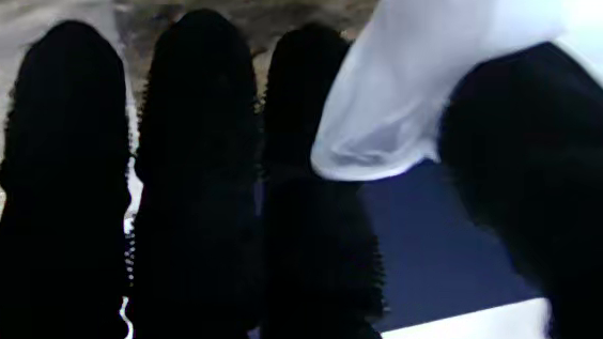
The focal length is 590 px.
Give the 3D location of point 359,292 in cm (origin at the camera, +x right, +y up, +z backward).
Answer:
(0.9, -2.1, -10.4)

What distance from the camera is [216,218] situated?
3.44 inches

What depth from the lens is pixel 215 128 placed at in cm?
8.7

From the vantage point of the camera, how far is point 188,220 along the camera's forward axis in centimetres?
8.6

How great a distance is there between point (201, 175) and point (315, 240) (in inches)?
1.03

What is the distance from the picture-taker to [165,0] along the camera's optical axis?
0.091 meters

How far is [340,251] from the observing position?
0.339ft

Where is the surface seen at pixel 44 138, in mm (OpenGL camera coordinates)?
(-38, 5, -82)

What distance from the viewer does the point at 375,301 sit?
0.106 metres

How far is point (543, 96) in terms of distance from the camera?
3.23 inches

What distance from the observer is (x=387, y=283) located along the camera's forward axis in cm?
18.5

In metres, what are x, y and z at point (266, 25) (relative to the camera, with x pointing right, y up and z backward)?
(-0.007, 0.027, -0.111)

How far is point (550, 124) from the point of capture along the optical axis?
79mm
